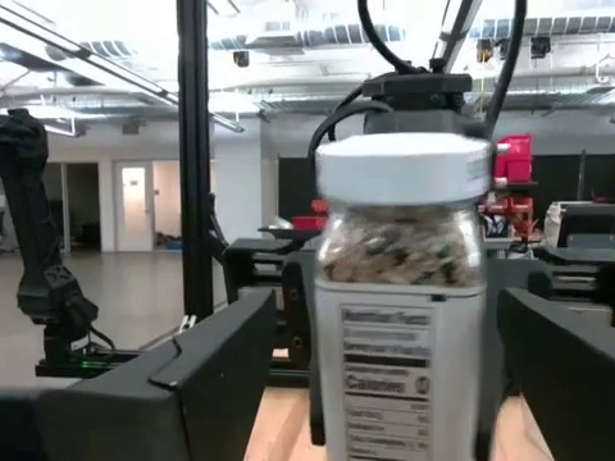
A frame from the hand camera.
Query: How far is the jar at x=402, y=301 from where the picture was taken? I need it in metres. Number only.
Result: 0.10
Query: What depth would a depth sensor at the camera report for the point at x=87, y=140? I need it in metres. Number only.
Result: 5.49
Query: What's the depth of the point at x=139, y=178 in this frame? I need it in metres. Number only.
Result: 5.43
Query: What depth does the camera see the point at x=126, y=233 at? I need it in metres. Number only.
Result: 5.45
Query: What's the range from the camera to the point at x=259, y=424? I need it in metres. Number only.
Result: 0.53
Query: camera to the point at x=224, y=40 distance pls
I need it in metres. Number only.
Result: 3.79
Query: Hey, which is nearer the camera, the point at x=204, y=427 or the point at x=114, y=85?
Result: point at x=204, y=427
